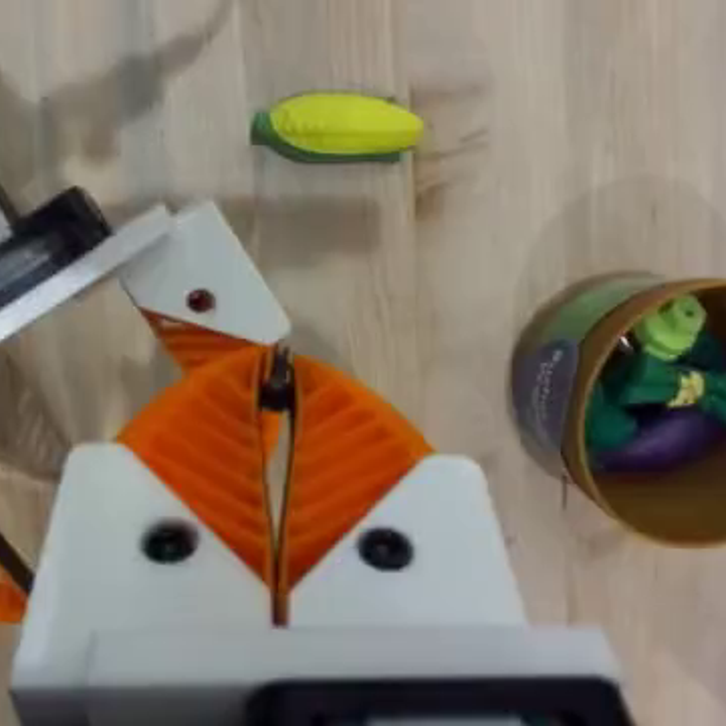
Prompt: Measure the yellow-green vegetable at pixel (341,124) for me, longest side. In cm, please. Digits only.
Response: 9.2

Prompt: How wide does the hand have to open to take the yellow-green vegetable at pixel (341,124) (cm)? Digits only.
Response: 3.5

